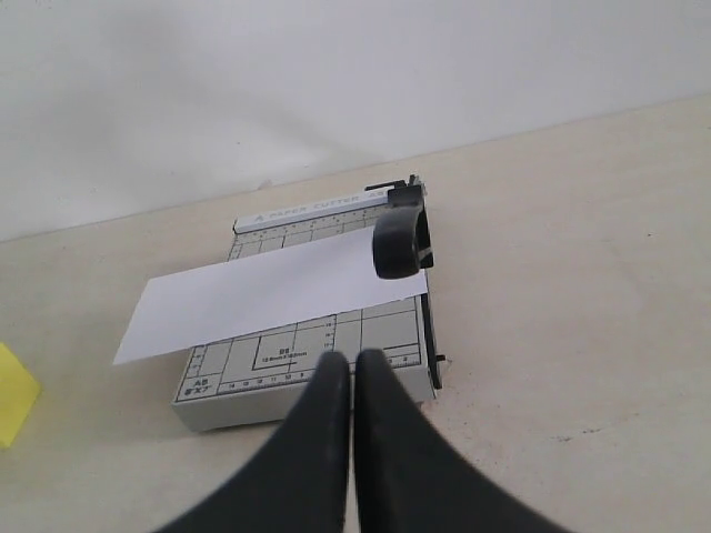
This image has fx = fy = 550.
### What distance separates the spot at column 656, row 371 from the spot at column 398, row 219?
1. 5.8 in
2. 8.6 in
2

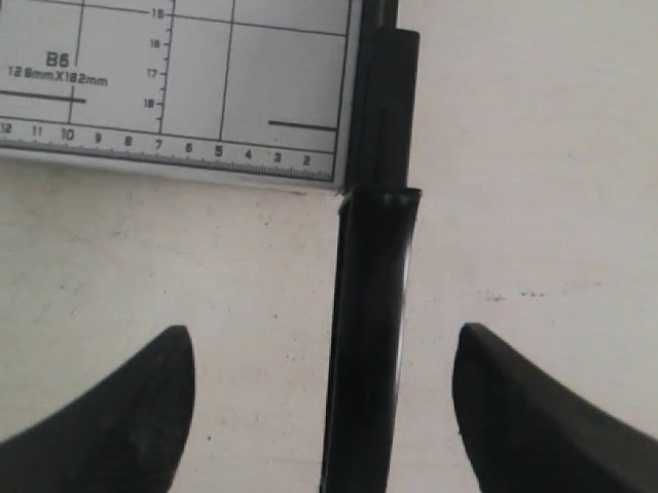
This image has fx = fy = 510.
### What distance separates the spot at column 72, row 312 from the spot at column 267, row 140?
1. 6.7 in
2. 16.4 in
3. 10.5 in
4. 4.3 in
4

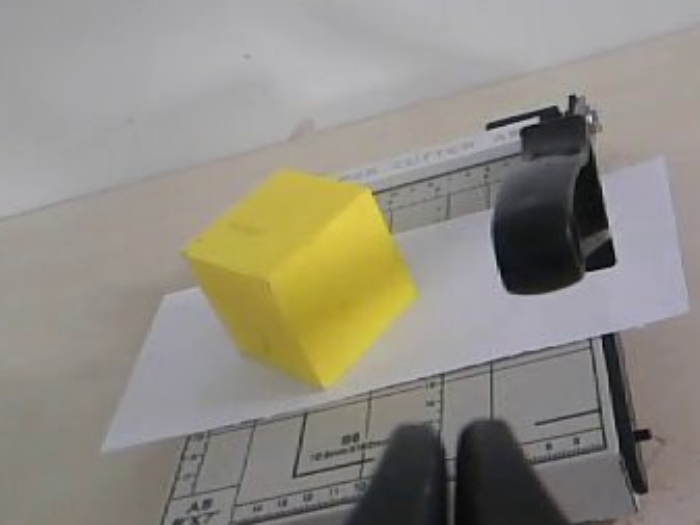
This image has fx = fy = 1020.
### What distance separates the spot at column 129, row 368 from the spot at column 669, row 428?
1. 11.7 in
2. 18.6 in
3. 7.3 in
1

